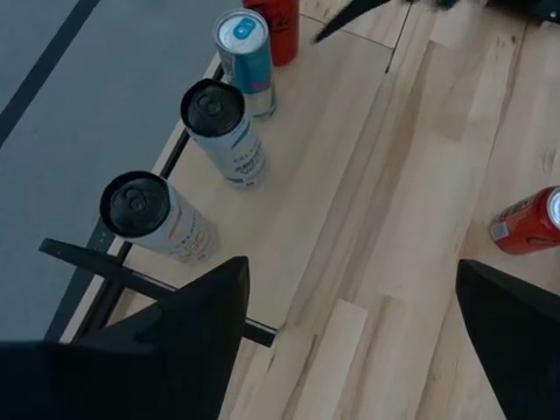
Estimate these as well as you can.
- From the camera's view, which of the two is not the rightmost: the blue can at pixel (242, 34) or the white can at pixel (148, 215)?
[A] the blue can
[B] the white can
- B
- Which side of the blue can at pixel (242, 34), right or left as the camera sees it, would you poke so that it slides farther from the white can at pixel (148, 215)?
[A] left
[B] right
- A
